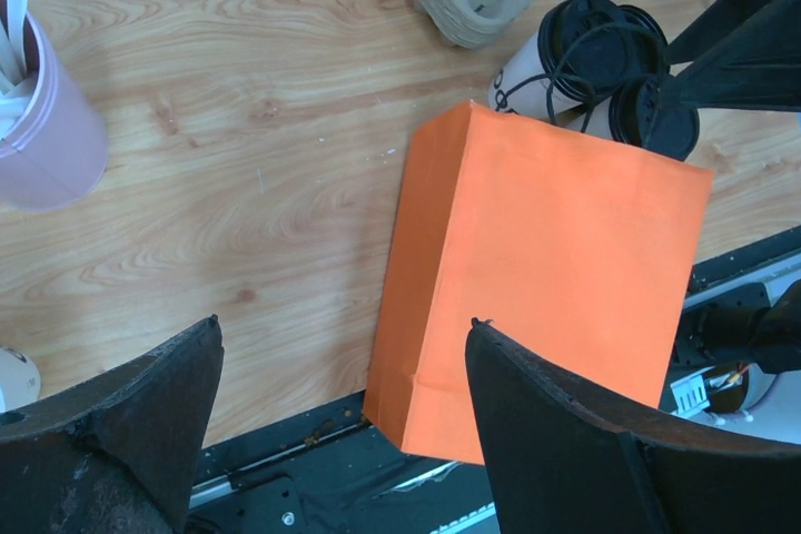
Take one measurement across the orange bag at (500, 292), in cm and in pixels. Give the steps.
Actual size ≈ 23.8 cm
Opposite edges: (388, 265), (674, 334)
Size in the image = √((674 - 388)² + (334 - 265)²) = 294 px
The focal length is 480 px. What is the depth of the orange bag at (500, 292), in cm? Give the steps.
Depth = focal length × actual size / size in the image = 480 × 23.8 / 294 = 38.9 cm
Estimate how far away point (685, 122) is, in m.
0.42
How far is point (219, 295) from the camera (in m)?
0.42
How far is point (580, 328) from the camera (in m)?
0.37
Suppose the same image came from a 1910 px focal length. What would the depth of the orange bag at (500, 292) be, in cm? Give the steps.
Depth = focal length × actual size / size in the image = 1910 × 23.8 / 294 = 154.6 cm
